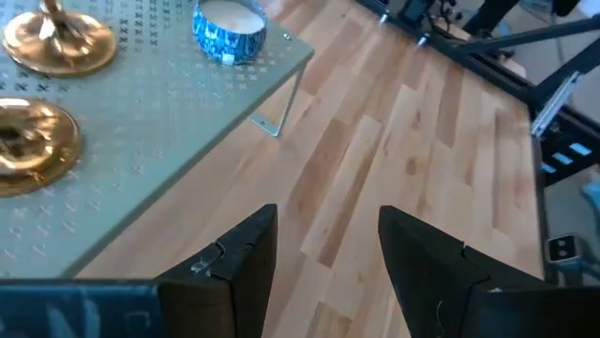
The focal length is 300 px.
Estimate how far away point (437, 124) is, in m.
0.584
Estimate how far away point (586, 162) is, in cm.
77.7
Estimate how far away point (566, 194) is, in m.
2.192
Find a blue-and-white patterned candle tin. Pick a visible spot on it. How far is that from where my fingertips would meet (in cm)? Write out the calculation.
Where the fingertips would meet: at (330, 225), depth: about 11.0 cm
Blue-and-white patterned candle tin: at (230, 20), depth: about 24.8 cm
Ahead = object depth - fingertip depth = 24.8 - 11.0 = 13.8 cm
Right of the fingertips: about -6.9 cm
Down from the fingertips: about -14.4 cm
Distance = sqrt(ahead^2 + right^2 + down^2) = sqrt(13.8^2 + (-6.9)^2 + (-14.4)^2) = 21.1 cm
